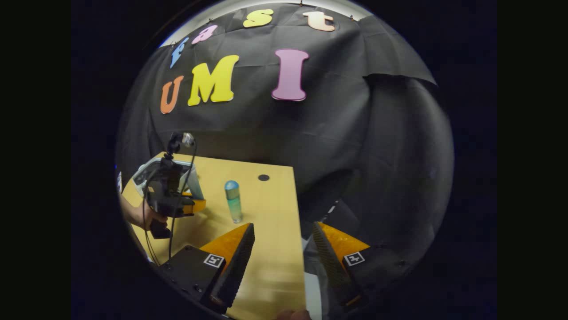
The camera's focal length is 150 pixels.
How far away does the spot at pixel (370,250) sit from the point where this was shot? Round it. Tell me briefly.
=> About 7 centimetres.
Give the depth of the spot at pixel (307,72) relative to the camera. Round it. Tell me briefly.
=> Depth: 53 centimetres.
Please tell me whether the spot at pixel (342,142) or the spot at pixel (345,85) is farther from the camera. Tell me briefly.
=> The spot at pixel (342,142) is the farther one.
What's the distance to the spot at pixel (251,217) from the camera position? Round it. Tell me briefly.
=> 47 centimetres.
The spot at pixel (353,112) is how far from the camera? Round it. Tell me briefly.
=> 62 centimetres or so.
What's the camera's distance to the spot at pixel (311,124)? Round it. Tell me briefly.
=> It's about 68 centimetres away.
how far apart the spot at pixel (353,112) and the spot at pixel (345,85)
Round it. Tell me briefly.
=> I get 17 centimetres.
